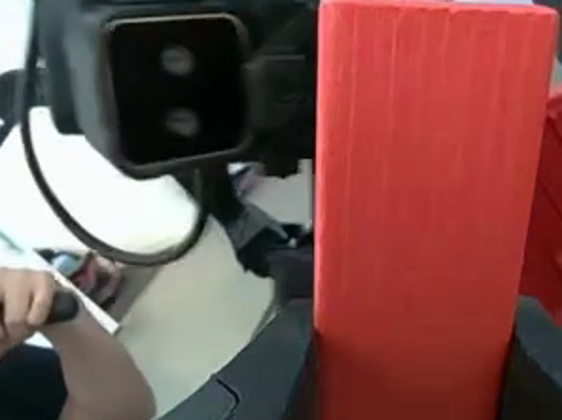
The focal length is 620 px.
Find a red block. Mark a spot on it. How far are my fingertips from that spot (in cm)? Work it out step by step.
Where the fingertips would meet: pixel (414, 331), depth ≈ 10.9 cm
Red block: pixel (436, 67), depth ≈ 7.8 cm
Ahead = object depth - fingertip depth = 7.8 - 10.9 = -3.1 cm
Right of the fingertips ≈ 0.0 cm
Down from the fingertips ≈ -3.9 cm
Straight-line distance = √(ahead² + right² + down²) = √((-3.1)² + 0.0² + (-3.9)²) = 5.0 cm
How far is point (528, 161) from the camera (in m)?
0.083
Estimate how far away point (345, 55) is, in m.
0.078
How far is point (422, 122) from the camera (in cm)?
8.1
